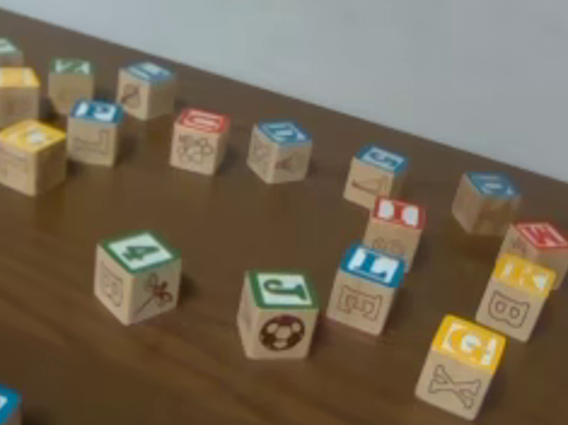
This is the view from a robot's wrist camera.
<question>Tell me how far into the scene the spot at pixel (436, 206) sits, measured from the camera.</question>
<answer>approximately 533 millimeters</answer>
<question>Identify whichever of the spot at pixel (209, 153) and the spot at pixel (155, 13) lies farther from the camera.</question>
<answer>the spot at pixel (155, 13)</answer>
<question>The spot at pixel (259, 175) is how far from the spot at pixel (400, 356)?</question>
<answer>approximately 178 millimeters</answer>
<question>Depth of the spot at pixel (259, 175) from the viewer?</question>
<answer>approximately 520 millimeters</answer>
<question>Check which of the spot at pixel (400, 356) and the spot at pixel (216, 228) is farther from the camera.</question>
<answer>the spot at pixel (216, 228)</answer>
